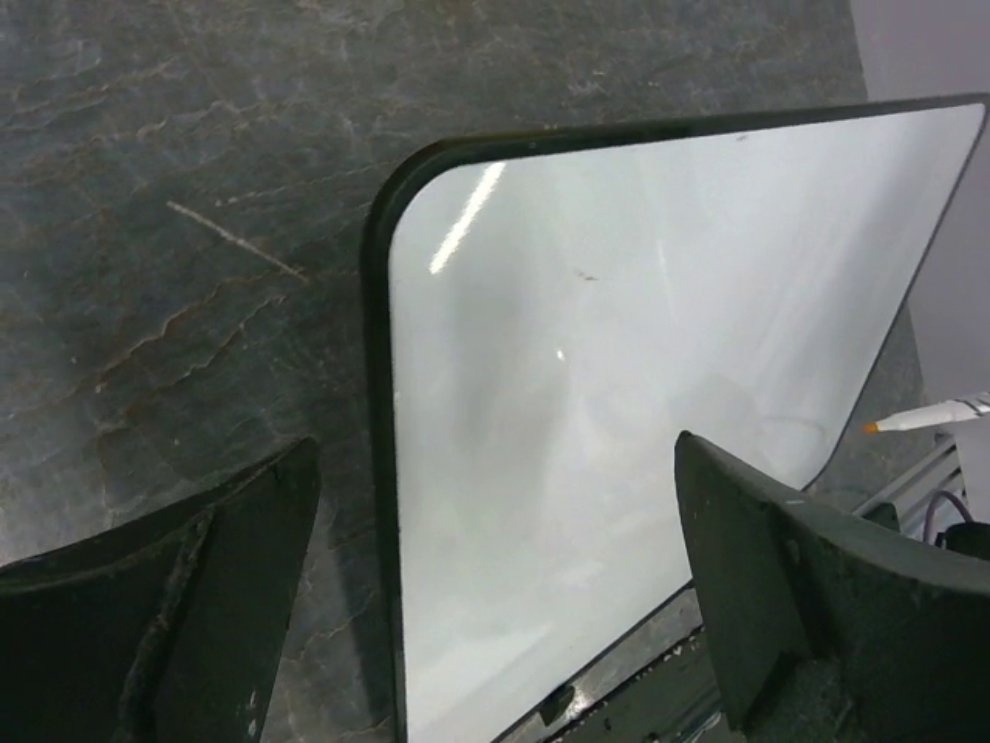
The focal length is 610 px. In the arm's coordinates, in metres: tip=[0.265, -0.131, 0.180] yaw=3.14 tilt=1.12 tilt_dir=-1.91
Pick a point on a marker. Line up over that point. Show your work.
Marker: pixel (964, 409)
Spot straight below the gripper: (436, 454)
Error right in the image ~ 0.232 m
Error up in the image ~ 0.017 m
Image right, in the arm's axes = (cos(yaw), sin(yaw)) = (cos(3.14), sin(3.14)) = (-1.000, 0.002)
Image up, in the arm's axes = (-sin(yaw), cos(yaw)) = (-0.002, -1.000)
Move = error right * image right + error up * image up = 0.232 * (-1.000, 0.002) + 0.017 * (-0.002, -1.000) = (-0.232, -0.017) m
New position = tip + move = (0.265, -0.131) + (-0.232, -0.017) = (0.033, -0.148) m
Distance to move = sqrt((-0.232)**2 + (-0.017)**2) = 0.233 m
Lined up already (within 0.02 m)? 0.233 >= 0.02, so no
